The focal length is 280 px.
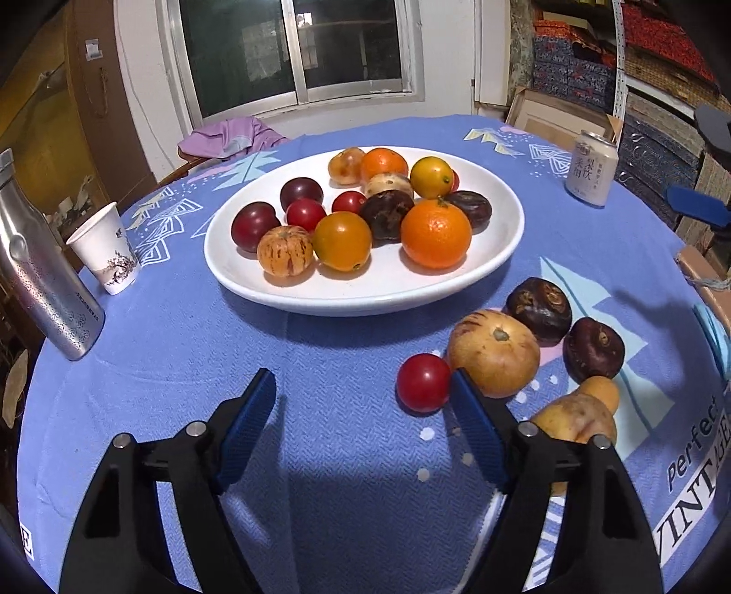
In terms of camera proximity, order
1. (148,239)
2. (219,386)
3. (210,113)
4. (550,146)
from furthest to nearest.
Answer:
(210,113) → (550,146) → (148,239) → (219,386)

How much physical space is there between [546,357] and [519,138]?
1.594 ft

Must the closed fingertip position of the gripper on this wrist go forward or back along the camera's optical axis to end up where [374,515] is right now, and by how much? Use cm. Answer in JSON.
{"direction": "back", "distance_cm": 3.5}

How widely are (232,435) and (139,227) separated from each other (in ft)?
1.38

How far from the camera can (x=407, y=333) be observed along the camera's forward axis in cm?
15.9

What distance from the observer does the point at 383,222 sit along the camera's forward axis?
7.26 inches

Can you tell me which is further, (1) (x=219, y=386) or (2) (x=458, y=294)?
(2) (x=458, y=294)

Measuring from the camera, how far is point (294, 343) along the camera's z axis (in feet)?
0.53

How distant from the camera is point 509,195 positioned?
0.20 meters

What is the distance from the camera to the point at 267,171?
36.1cm

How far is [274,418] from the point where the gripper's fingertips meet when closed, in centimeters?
5.1

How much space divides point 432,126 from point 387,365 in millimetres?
505

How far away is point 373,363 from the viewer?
148mm

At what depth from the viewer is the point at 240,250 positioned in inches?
8.27

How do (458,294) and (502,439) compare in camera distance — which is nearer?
(502,439)

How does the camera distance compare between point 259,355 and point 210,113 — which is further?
point 210,113

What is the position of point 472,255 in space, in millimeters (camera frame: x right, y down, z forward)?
(77, -31, 182)

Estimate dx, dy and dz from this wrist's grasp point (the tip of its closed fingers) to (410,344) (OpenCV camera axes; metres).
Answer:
(0.028, -0.011, 0.024)

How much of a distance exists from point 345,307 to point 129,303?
235 millimetres

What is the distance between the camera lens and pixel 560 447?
62 mm

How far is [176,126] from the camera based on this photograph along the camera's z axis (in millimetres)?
893

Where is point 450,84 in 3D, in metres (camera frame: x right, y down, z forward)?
(0.452, -1.092, 1.054)

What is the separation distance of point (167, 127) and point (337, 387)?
142.0 cm

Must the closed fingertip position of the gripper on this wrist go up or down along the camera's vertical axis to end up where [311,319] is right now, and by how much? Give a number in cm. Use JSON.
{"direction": "up", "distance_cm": 2.4}

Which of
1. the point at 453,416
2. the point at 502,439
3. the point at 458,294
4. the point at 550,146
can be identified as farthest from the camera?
the point at 550,146

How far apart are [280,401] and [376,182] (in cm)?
17.9

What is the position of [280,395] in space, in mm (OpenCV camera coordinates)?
(-43, 50, 139)
